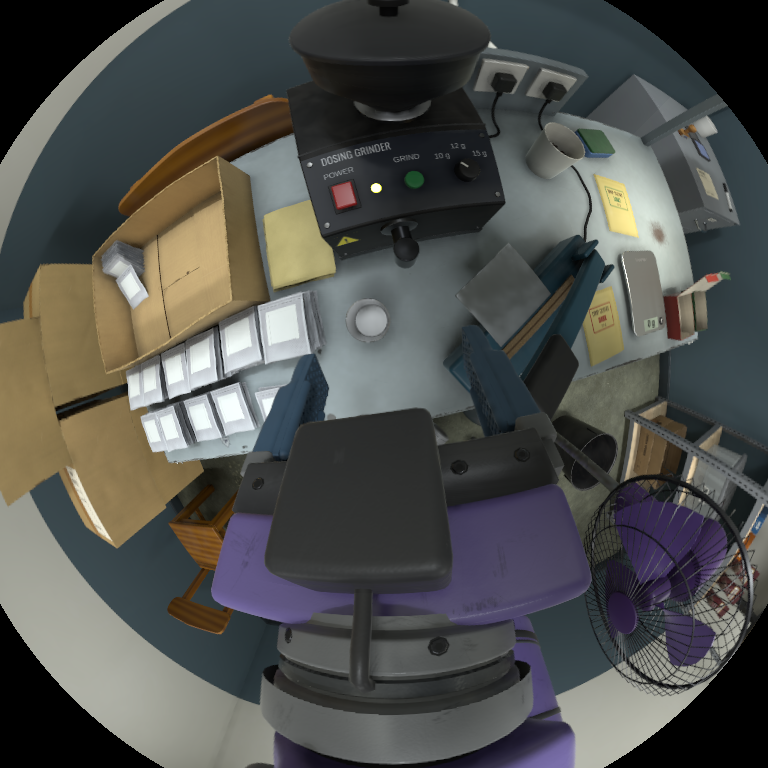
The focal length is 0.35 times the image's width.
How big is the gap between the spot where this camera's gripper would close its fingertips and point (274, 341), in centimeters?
26.1

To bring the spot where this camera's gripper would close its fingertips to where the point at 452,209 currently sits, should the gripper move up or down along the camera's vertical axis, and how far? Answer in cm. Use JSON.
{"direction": "up", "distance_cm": 18.6}

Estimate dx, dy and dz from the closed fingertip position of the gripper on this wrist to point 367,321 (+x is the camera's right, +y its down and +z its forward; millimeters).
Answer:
(-30, -84, 255)

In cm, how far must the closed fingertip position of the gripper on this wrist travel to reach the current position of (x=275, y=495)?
10.6

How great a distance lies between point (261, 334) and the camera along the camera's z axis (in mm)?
361

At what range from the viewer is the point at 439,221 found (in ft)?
0.959

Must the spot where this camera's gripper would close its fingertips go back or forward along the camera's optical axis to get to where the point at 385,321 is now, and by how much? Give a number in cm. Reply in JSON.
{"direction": "forward", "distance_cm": 25.3}

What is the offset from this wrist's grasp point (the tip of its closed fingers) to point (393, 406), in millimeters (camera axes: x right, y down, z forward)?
(12, 53, 287)

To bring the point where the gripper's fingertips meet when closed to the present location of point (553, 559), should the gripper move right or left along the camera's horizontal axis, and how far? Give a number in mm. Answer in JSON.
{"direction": "right", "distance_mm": 32}

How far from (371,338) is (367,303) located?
2.17 inches

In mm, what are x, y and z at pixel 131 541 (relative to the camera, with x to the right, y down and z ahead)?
(-1619, 1010, 934)

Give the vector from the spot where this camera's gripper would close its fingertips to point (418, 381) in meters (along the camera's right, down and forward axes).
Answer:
(0.052, 0.011, 0.275)

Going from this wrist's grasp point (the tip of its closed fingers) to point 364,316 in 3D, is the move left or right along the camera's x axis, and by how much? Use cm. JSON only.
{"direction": "left", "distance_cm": 3.5}

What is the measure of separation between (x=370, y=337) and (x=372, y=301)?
0.061 m

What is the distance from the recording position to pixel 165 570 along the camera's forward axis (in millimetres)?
1086

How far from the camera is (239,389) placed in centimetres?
42.8

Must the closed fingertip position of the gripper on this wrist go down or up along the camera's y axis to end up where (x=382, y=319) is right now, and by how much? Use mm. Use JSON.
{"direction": "up", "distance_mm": 86}

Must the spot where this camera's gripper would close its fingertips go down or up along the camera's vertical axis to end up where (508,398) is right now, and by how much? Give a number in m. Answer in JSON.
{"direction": "down", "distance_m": 0.020}

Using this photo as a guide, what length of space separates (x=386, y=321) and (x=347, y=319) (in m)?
0.071

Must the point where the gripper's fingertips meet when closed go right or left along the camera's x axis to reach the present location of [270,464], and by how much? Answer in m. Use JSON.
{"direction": "left", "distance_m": 0.041}
